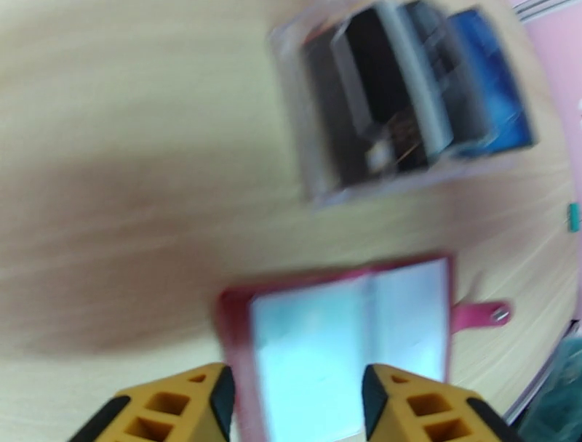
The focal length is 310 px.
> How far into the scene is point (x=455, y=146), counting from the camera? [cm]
About 12.2 centimetres.
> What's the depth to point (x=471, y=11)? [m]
About 0.119 metres.
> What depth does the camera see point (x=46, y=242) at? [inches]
About 4.1 inches.
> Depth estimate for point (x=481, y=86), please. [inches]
About 4.9 inches.
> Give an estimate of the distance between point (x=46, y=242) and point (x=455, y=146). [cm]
About 19.4 centimetres.
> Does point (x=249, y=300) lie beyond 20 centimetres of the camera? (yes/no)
No.
